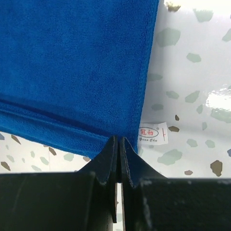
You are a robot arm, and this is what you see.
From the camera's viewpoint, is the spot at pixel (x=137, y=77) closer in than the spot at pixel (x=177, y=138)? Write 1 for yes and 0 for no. 1
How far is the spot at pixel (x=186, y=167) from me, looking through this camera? Roughly 19.6 cm.
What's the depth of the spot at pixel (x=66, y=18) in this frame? The spot at pixel (x=66, y=18) sits about 16.7 cm away.
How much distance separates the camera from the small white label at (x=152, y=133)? I'd estimate 19.4 cm.
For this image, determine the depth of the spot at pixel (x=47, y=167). Roughly 27.4 cm from the viewpoint.
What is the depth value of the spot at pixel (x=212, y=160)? Maybe 18.3 cm.
